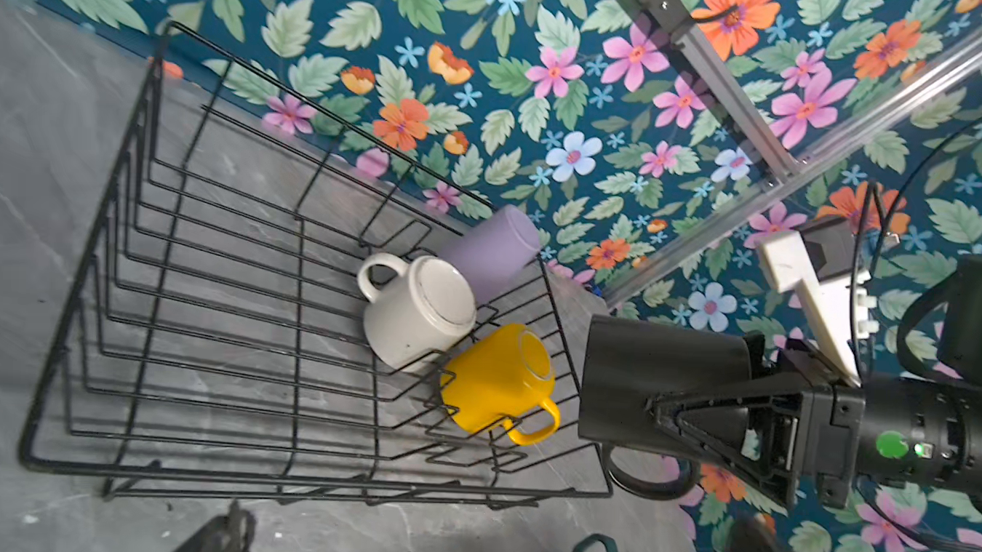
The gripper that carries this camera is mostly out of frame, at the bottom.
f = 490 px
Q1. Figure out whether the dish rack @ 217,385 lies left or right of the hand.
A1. Left.

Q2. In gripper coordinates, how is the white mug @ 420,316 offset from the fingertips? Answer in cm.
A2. Left: 5.5 cm, down: 14.5 cm, forward: 31.0 cm.

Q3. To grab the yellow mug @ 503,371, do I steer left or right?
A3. Right.

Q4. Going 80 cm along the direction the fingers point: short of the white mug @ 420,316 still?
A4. No.

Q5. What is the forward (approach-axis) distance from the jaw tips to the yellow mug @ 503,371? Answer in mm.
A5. 315 mm.

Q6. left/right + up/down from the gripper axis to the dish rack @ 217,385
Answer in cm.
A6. Left: 20.8 cm, down: 16.2 cm.

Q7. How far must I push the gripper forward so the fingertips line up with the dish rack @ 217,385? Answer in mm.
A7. 245 mm.

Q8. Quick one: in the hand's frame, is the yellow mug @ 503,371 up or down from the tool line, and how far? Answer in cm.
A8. Down: 20.6 cm.

